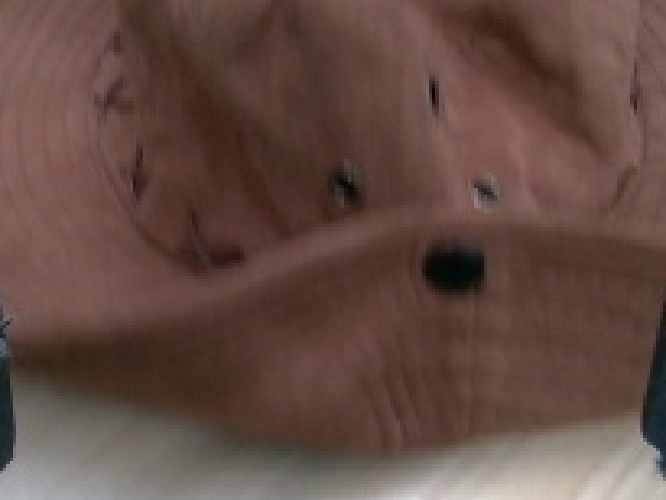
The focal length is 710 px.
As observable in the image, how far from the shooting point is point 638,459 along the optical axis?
0.704ft

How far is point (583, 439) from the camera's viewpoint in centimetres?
21.7

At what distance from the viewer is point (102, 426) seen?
207mm

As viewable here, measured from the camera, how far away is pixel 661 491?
0.210 m

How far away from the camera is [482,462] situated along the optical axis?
21.0 cm

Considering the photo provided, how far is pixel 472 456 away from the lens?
210mm

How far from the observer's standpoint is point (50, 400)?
0.691 ft
